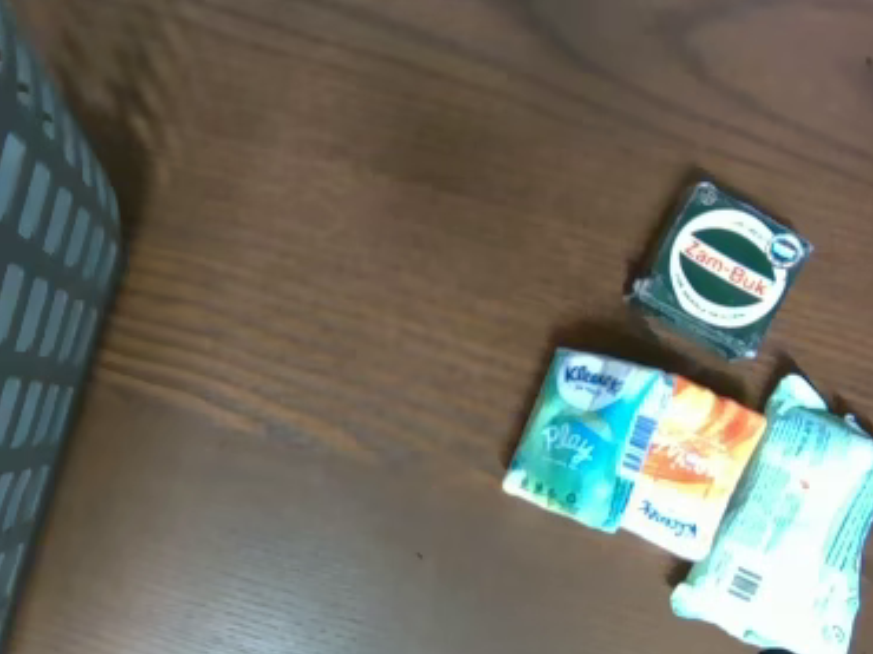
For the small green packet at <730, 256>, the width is 63 mm.
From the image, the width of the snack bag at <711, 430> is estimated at 43 mm.
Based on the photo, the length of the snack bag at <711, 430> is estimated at 73 mm.
